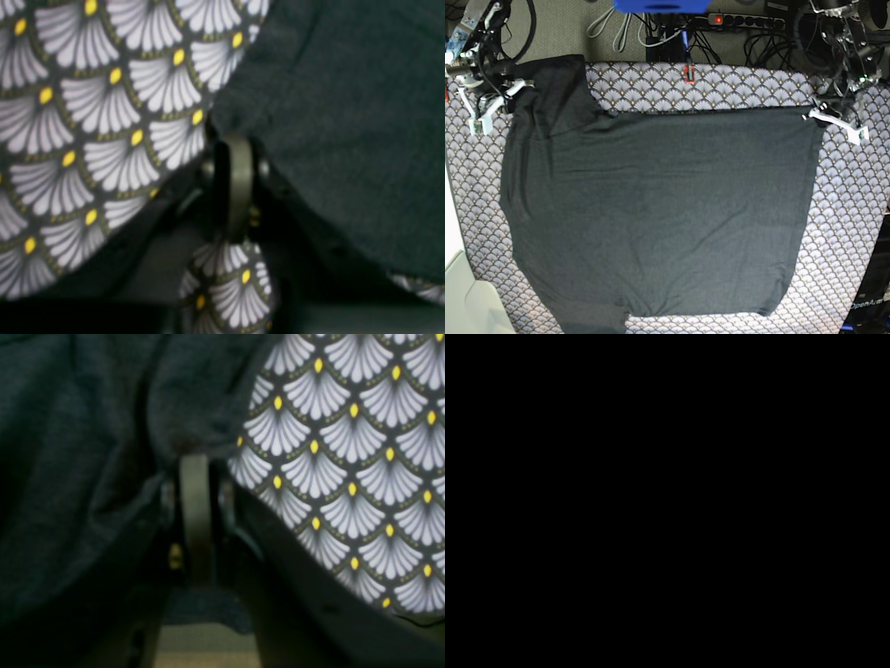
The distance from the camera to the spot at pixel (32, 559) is 6in.
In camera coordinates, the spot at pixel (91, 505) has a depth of 6in.
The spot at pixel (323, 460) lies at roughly 6in from the camera.
